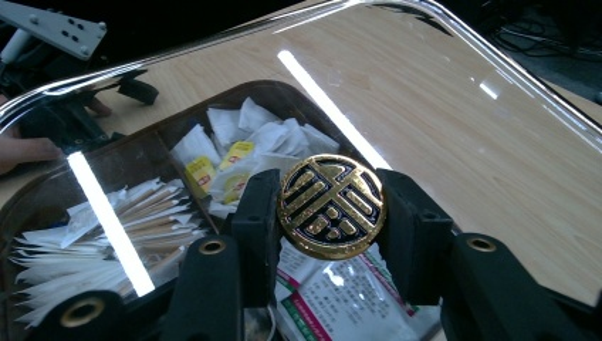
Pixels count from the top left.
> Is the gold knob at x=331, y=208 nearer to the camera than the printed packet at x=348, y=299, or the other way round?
the gold knob
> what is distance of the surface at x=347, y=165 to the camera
around 9.6cm
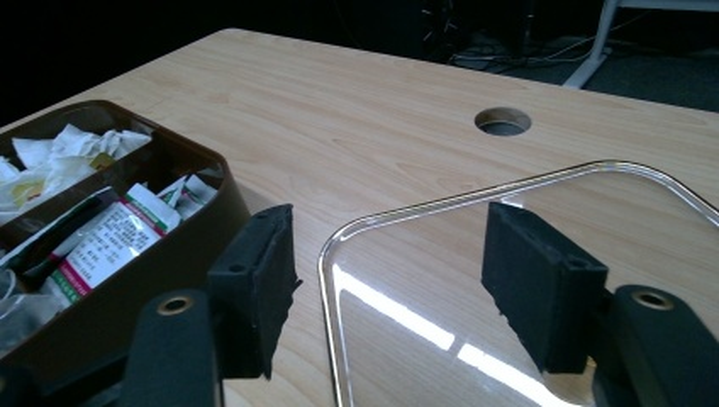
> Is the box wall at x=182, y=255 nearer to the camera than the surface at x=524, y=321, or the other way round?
the surface at x=524, y=321
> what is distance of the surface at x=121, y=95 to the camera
around 50.4cm
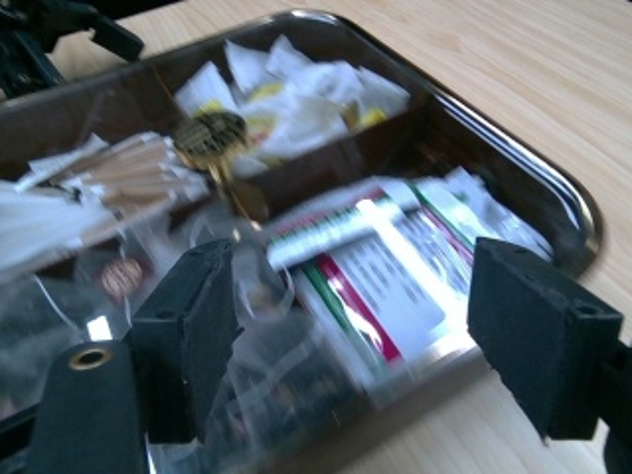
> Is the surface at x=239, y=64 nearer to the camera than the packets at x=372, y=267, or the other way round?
the packets at x=372, y=267
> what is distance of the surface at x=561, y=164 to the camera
around 27.6cm
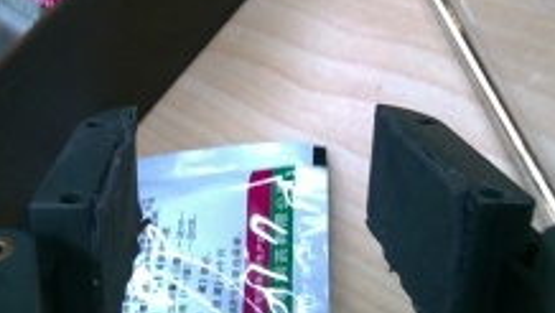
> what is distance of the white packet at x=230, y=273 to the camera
around 15.9cm
